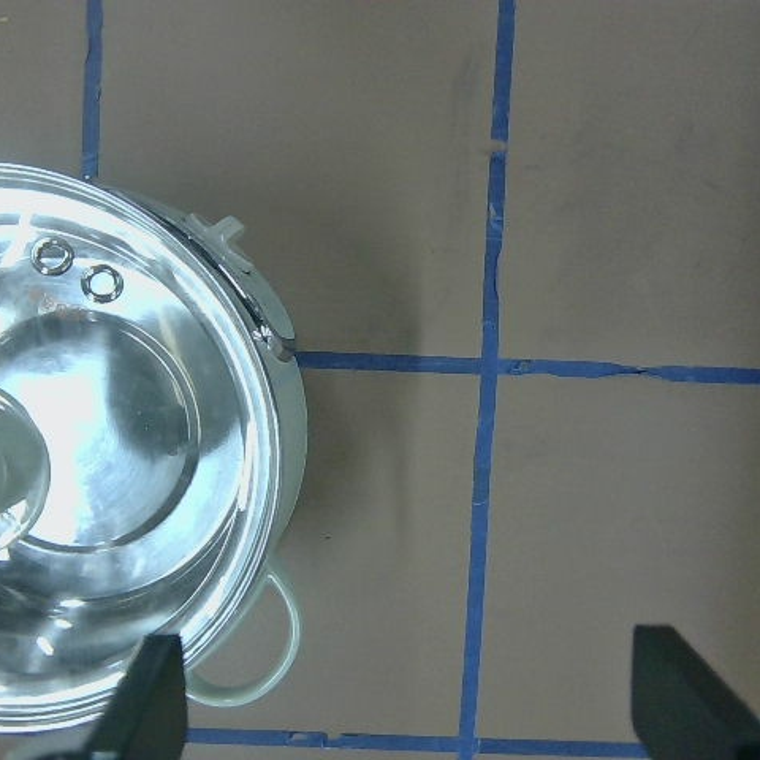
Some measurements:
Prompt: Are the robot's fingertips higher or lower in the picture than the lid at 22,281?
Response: Lower

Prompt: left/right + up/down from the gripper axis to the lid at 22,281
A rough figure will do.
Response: Left: 18 cm, up: 9 cm

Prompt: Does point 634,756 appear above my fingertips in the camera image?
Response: No

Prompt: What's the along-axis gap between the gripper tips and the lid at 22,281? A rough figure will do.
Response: 22 cm

